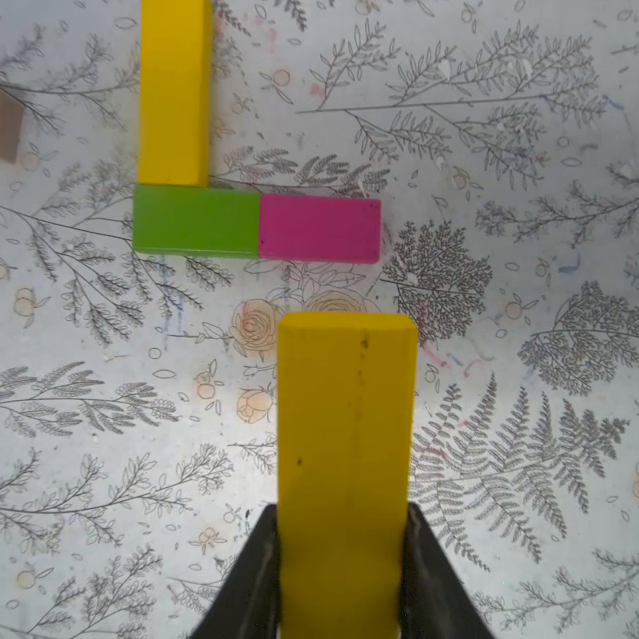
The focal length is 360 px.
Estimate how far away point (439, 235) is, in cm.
19.4
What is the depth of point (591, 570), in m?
0.202
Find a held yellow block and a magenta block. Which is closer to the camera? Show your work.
Held yellow block: pixel (346, 414), depth ≈ 7.5 cm
Magenta block: pixel (320, 230), depth ≈ 17.6 cm
Compare the depths: 7.5 < 17.6
Closer to the camera: held yellow block
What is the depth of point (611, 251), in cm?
19.9
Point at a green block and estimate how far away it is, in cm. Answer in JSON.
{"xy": [196, 220], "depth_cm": 17.3}
